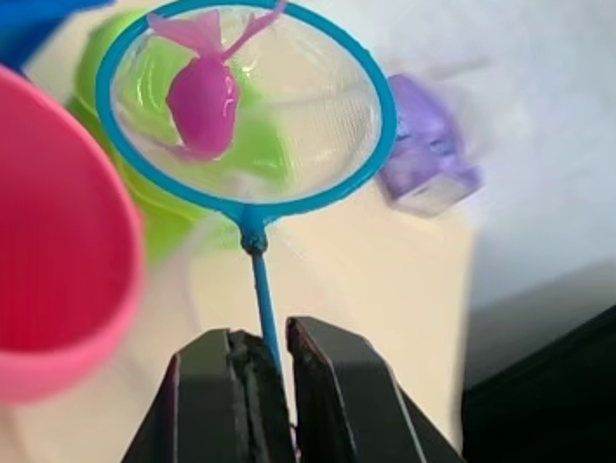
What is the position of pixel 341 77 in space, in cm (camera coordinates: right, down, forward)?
(0.8, -4.0, 18.4)

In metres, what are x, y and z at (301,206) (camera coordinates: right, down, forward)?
(-0.002, -0.006, 0.162)

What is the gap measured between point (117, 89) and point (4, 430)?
0.530 ft

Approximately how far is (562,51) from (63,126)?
2.188 feet

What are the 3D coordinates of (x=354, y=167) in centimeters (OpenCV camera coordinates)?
(1.1, -1.6, 18.0)

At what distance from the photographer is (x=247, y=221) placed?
152 millimetres

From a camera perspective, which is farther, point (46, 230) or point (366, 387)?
point (46, 230)

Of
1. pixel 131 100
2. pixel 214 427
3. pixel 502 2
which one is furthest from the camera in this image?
pixel 502 2

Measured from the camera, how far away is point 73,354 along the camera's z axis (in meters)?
0.198

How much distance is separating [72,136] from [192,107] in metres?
0.084

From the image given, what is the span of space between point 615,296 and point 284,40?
33.65 inches

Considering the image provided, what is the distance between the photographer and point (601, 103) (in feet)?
2.625

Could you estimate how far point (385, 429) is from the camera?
6.6cm

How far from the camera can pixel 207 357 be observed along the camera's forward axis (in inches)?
3.09

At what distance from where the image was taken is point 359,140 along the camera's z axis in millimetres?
181

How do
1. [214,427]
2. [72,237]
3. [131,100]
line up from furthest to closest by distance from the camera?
1. [72,237]
2. [131,100]
3. [214,427]

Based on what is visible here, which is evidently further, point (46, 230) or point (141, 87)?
point (46, 230)

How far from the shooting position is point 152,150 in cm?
16.5

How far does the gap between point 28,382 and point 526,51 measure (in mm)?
711

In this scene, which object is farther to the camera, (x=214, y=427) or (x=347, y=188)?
(x=347, y=188)

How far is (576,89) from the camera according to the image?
79.6 centimetres

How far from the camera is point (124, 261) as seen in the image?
232mm

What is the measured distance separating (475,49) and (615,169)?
21.8cm
